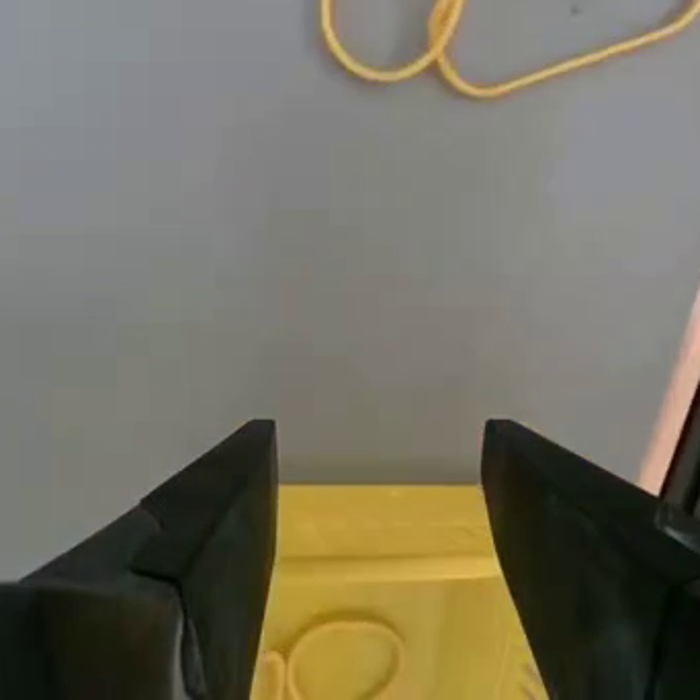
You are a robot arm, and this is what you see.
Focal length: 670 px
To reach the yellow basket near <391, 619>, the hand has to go right.
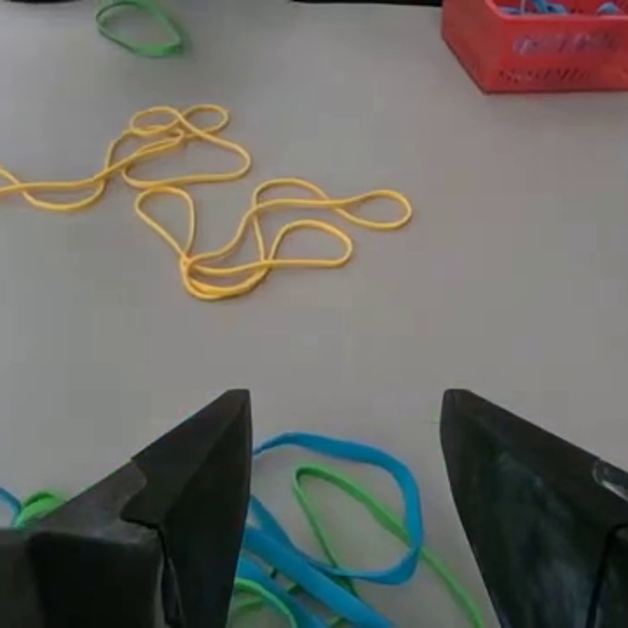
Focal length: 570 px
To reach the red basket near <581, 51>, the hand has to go right.
